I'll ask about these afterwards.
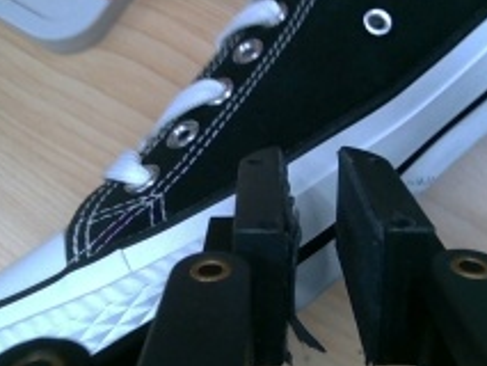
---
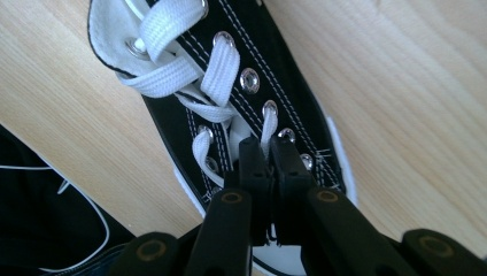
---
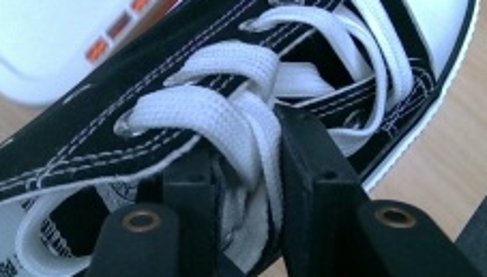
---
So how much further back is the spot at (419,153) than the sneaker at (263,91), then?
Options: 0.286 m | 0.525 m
0.286 m
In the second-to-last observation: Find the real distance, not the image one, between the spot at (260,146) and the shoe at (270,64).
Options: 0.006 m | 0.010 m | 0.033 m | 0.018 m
0.033 m
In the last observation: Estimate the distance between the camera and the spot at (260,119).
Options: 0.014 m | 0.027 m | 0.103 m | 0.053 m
0.103 m
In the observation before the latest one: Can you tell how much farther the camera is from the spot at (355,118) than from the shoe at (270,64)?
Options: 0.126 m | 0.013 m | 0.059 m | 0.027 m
0.059 m
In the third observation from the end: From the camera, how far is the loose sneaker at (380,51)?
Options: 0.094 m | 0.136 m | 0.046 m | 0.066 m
0.136 m
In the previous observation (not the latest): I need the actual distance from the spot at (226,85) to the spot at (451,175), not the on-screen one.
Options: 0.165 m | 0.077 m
0.165 m
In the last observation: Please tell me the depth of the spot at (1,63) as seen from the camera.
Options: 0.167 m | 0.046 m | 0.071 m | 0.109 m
0.167 m
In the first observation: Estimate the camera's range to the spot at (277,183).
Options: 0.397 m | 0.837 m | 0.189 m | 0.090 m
0.090 m
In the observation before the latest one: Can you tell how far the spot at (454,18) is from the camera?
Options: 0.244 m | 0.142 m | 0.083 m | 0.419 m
0.142 m
